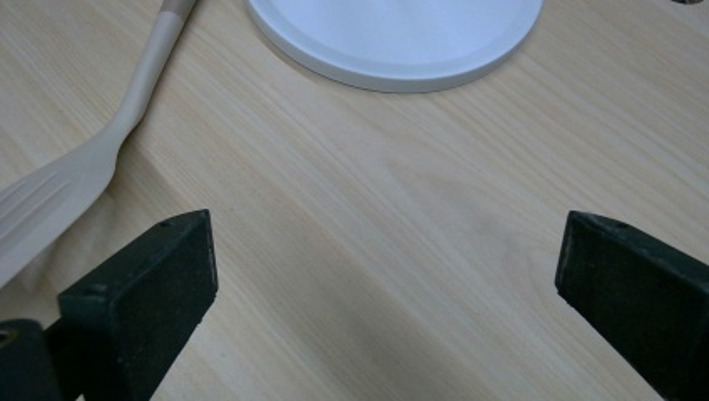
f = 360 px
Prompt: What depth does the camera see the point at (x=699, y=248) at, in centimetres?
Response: That's 20.0 cm.

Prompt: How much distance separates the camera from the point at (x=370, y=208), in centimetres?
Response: Its depth is about 19.4 cm.

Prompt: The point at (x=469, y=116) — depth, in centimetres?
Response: Depth: 21.9 cm.

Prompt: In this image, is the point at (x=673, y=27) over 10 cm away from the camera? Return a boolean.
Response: true

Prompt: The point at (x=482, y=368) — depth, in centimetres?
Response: 17.1 cm or so.

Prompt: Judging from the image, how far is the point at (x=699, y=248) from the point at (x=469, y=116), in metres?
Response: I get 0.146 m.

